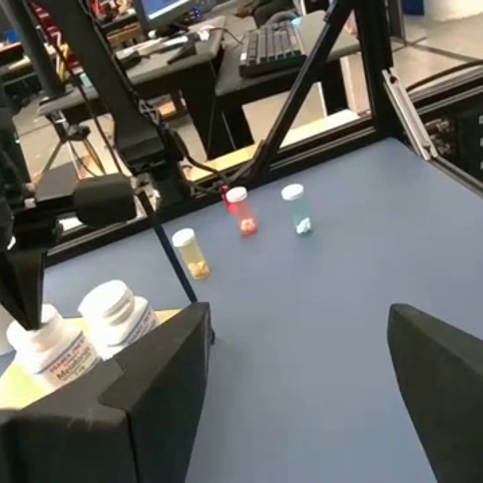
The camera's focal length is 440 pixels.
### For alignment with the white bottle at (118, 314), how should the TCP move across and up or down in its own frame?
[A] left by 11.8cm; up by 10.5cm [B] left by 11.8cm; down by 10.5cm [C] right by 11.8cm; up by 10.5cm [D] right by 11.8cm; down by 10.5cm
[B]

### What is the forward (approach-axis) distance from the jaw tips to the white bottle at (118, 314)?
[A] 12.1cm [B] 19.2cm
[B]

